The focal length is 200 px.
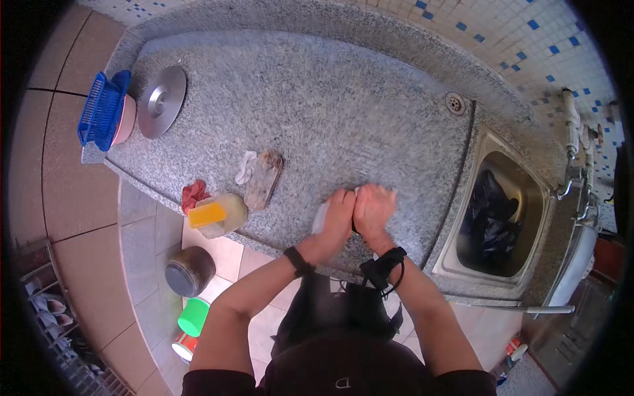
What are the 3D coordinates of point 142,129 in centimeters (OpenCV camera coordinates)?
(-64.2, -23.6, 48.8)

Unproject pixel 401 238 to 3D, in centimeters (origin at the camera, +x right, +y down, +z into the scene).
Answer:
(20.3, 11.1, 47.8)

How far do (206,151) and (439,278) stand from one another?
75.4cm

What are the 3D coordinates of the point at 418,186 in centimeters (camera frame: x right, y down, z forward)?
(24.1, -2.0, 46.3)

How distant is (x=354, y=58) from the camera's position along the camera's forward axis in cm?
43.4

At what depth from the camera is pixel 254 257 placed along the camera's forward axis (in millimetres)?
1485

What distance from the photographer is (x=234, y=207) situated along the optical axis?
420 mm

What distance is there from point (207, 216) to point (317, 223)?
0.231 meters

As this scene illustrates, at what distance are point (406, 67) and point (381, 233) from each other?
42.8 centimetres

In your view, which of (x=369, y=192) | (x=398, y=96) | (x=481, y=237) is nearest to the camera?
(x=369, y=192)

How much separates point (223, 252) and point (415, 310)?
1.434 metres

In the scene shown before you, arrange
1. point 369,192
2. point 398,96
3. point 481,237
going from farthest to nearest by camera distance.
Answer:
point 481,237 → point 398,96 → point 369,192

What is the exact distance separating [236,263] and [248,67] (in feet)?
4.619

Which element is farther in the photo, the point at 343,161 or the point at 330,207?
the point at 343,161

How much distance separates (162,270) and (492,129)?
2195mm

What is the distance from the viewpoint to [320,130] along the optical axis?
1.500 feet

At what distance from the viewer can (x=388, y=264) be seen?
1.201 ft

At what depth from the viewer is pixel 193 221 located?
0.363 m

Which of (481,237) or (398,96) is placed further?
(481,237)

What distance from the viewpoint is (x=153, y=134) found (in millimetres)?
491

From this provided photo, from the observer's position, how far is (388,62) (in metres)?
0.426

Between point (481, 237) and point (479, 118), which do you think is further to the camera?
point (481, 237)

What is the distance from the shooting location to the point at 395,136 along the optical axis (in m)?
0.452
